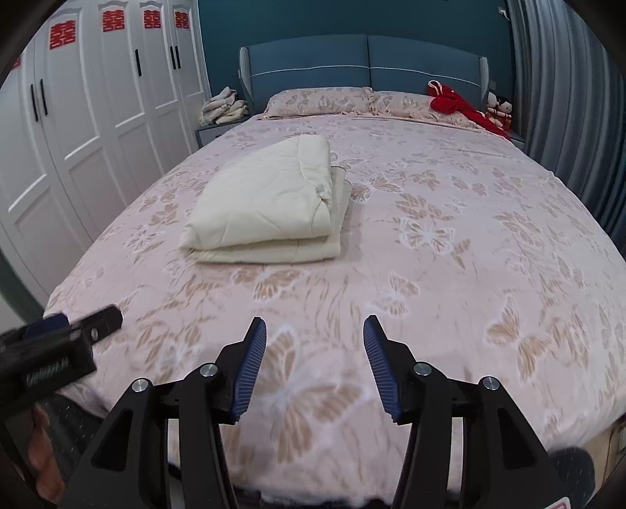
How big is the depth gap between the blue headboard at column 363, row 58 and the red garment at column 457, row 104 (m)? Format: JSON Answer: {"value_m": 0.188}
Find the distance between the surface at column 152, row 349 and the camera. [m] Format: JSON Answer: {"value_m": 0.269}
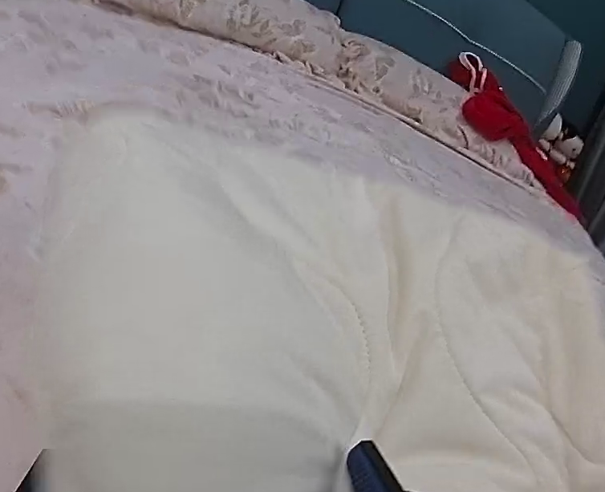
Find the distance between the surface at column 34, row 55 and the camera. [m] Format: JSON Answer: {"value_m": 0.542}
